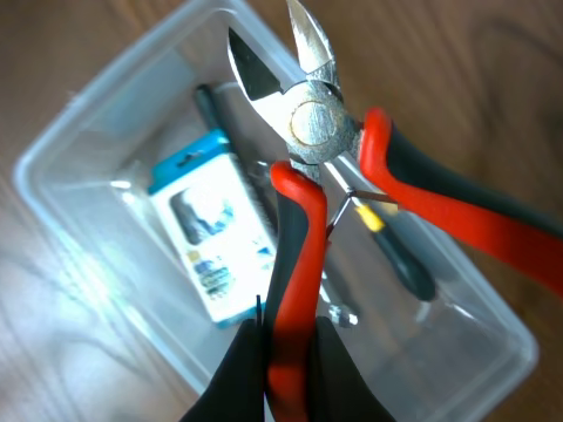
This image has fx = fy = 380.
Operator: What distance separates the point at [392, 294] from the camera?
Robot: 34.3 cm
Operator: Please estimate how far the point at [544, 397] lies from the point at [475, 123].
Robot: 26.0 cm
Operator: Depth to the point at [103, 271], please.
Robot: 34.0 cm
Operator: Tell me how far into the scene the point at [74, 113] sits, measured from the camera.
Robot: 23.0 cm
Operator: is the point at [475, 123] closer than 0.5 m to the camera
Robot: Yes
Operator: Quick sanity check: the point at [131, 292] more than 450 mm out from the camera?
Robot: No
